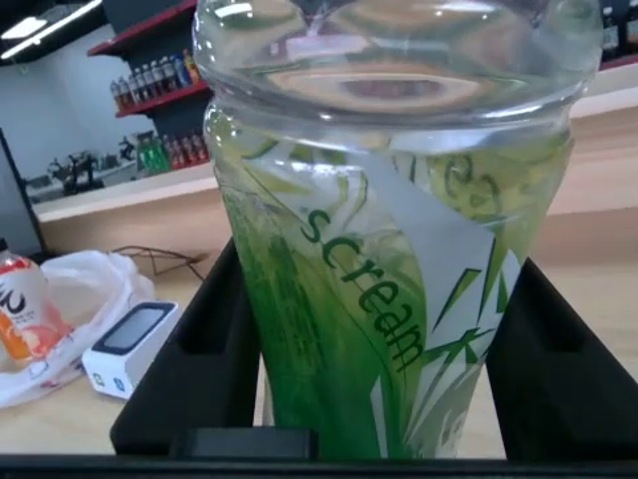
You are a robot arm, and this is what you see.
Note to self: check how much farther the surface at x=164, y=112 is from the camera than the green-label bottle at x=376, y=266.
approx. 96.5 inches

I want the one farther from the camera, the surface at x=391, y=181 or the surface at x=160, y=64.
the surface at x=160, y=64

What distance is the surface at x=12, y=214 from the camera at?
approx. 41.0 inches

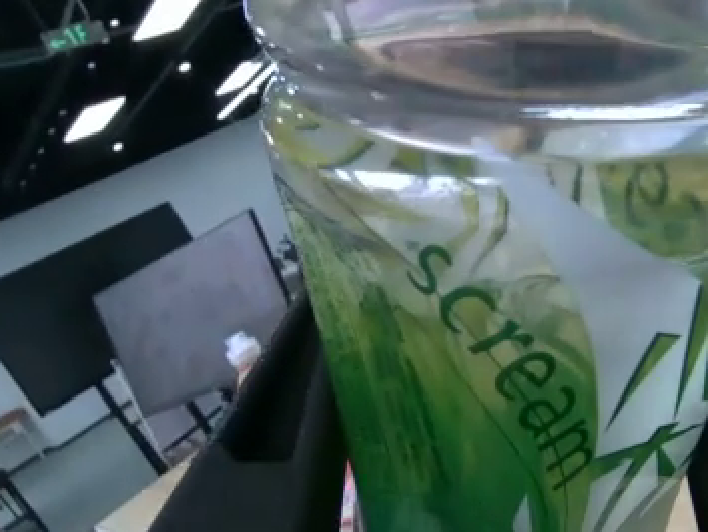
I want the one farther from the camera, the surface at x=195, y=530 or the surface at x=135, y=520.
the surface at x=135, y=520

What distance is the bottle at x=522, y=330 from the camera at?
approx. 2.9 inches

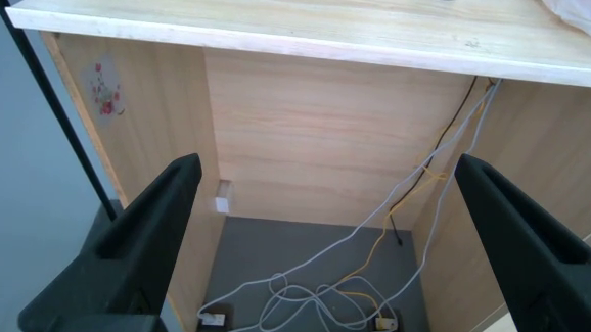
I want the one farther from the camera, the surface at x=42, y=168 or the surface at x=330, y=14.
the surface at x=42, y=168

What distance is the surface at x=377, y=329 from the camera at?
approx. 43.2 inches

